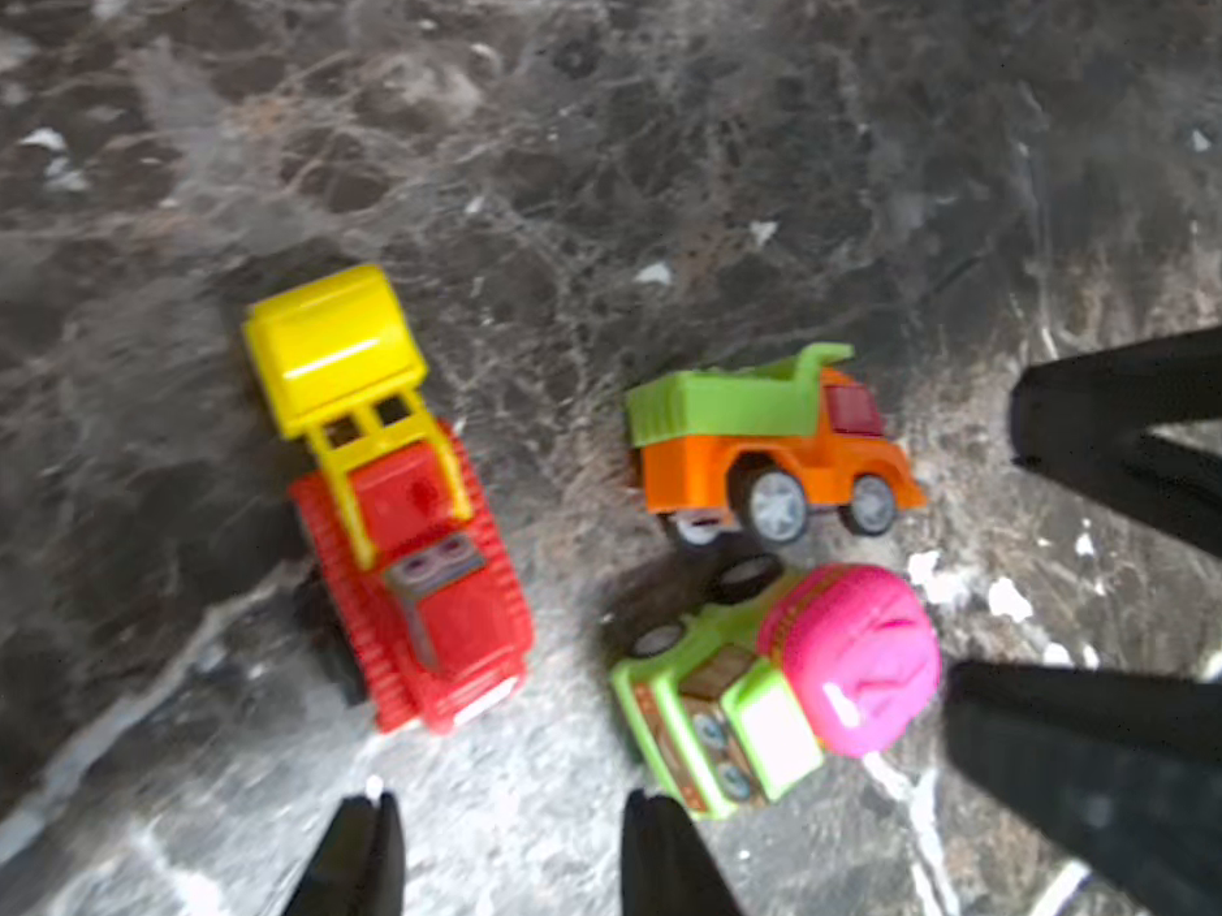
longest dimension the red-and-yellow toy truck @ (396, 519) 67 mm
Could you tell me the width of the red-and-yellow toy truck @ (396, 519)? 28 mm
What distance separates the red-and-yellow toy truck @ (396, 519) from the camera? 135 mm
